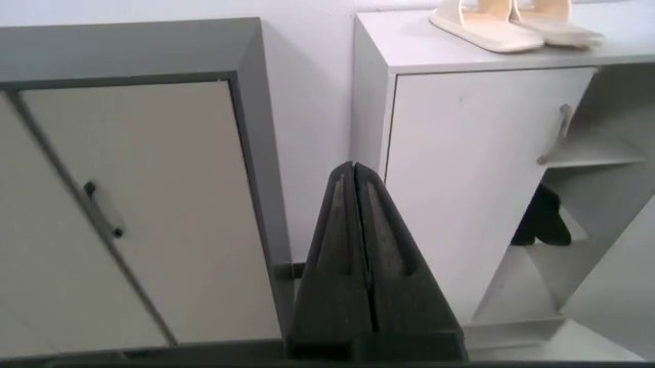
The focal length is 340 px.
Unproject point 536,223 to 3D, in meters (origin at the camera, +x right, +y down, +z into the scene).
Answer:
(0.465, 0.077, 0.739)

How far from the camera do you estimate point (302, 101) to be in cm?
69.0

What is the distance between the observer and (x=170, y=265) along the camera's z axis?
0.587m

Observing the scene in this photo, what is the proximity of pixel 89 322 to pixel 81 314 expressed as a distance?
0.034 meters

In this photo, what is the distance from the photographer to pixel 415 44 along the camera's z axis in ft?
1.468

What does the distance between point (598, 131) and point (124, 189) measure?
0.851 m

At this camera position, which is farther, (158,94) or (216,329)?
(216,329)

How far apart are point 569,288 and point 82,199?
3.218ft

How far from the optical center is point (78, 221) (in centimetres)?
50.2

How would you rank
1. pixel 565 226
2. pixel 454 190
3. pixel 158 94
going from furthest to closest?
pixel 565 226, pixel 454 190, pixel 158 94

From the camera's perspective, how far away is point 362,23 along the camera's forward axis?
1.746 feet

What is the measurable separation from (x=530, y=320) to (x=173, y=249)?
2.684ft

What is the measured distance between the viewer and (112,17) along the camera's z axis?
1.907ft

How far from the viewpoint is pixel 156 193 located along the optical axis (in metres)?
0.475

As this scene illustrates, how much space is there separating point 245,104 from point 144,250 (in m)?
0.318

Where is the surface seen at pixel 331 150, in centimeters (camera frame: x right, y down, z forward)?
(1.0, -8.7, 77.5)

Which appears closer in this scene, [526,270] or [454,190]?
[454,190]

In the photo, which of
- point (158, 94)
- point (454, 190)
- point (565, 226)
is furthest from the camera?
point (565, 226)

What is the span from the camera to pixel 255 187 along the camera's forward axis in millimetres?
486

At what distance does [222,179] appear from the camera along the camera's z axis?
466 millimetres

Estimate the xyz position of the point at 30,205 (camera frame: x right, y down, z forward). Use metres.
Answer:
(-0.426, 0.025, 0.478)

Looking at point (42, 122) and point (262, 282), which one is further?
point (262, 282)

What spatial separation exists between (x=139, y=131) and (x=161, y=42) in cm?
17.2
